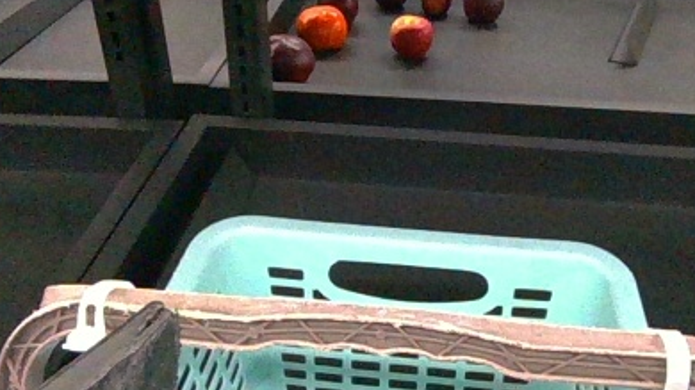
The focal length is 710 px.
fingertips to the basket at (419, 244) under 20 centimeters?
a) Yes
b) No
b
